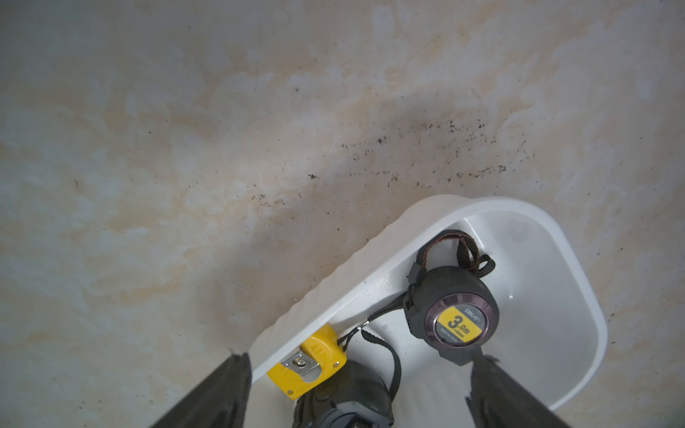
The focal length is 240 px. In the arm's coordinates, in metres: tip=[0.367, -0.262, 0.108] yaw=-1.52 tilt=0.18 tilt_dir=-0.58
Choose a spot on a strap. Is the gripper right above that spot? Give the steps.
Strap: at (396, 370)
Spot straight below the gripper: (338, 262)
Offset right in the image ≈ 0.051 m
Offset up in the image ≈ -0.110 m
Image right, in the arm's axes = (cos(yaw), sin(yaw)) = (cos(-1.52), sin(-1.52)) = (0.051, -0.999)
Image up, in the arm's axes = (-sin(yaw), cos(yaw)) = (0.999, 0.051)
Move = offset right × image right + offset up × image up = 0.051 × (0.051, -0.999) + (-0.110) × (0.999, 0.051) = (-0.107, -0.057) m
Target = tip + move = (0.367, -0.262) + (-0.107, -0.057) = (0.260, -0.319) m
Distance to move = √((-0.107)² + (-0.057)²) = 0.121 m
Lined up (within 0.02 m)? 0.121 ≥ 0.02, so no
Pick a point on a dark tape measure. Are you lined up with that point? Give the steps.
Dark tape measure: at (344, 403)
Spot straight below the gripper: (338, 262)
Offset right in the image ≈ 0.001 m
Offset up in the image ≈ -0.101 m
Image right, in the arm's axes = (cos(yaw), sin(yaw)) = (cos(-1.52), sin(-1.52)) = (0.051, -0.999)
Image up, in the arm's axes = (-sin(yaw), cos(yaw)) = (0.999, 0.051)
Move = offset right × image right + offset up × image up = 0.001 × (0.051, -0.999) + (-0.101) × (0.999, 0.051) = (-0.101, -0.006) m
Target = tip + move = (0.367, -0.262) + (-0.101, -0.006) = (0.266, -0.268) m
Distance to move = √((-0.101)² + (-0.006)²) = 0.101 m
Lined up (within 0.02 m)? 0.101 ≥ 0.02, so no
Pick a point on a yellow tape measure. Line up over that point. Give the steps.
Yellow tape measure: at (308, 364)
Spot straight below the gripper: (338, 262)
Offset right in the image ≈ -0.026 m
Offset up in the image ≈ -0.074 m
Image right, in the arm's axes = (cos(yaw), sin(yaw)) = (cos(-1.52), sin(-1.52)) = (0.051, -0.999)
Image up, in the arm's axes = (-sin(yaw), cos(yaw)) = (0.999, 0.051)
Move = offset right × image right + offset up × image up = -0.026 × (0.051, -0.999) + (-0.074) × (0.999, 0.051) = (-0.075, 0.022) m
Target = tip + move = (0.367, -0.262) + (-0.075, 0.022) = (0.292, -0.240) m
Distance to move = √((-0.075)² + 0.022²) = 0.078 m
Lined up before moving (within 0.02 m)? 0.078 ≥ 0.02, so no
